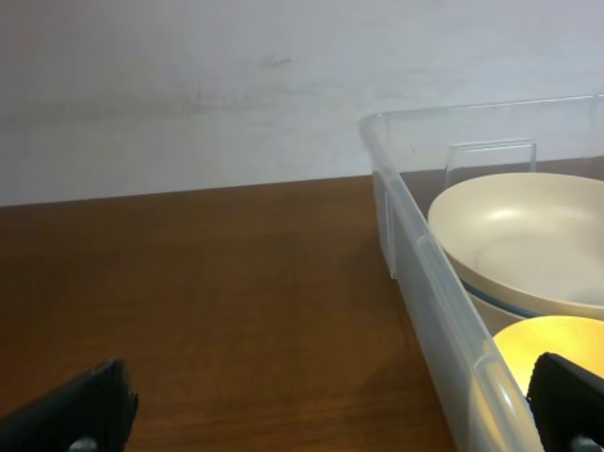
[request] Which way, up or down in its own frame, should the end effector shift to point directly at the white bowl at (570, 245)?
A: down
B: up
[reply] A
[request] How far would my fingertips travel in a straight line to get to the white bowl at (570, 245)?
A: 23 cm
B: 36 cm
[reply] B
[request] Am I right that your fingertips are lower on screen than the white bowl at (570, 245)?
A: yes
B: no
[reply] A
